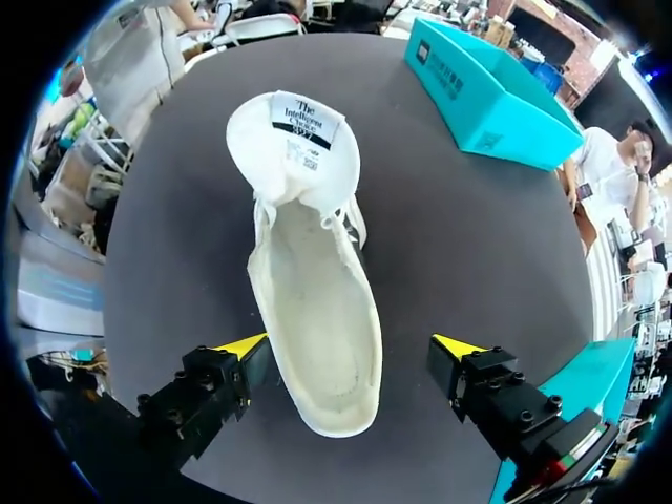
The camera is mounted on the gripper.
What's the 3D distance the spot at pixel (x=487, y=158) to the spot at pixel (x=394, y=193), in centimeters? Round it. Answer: About 21 centimeters
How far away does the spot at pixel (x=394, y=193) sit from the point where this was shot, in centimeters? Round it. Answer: About 27 centimeters
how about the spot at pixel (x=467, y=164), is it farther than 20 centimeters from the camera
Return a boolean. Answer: True
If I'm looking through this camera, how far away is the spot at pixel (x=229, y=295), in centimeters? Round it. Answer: About 22 centimeters
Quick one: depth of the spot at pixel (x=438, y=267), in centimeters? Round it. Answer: About 25 centimeters
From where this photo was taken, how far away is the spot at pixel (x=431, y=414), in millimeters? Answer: About 202 millimeters
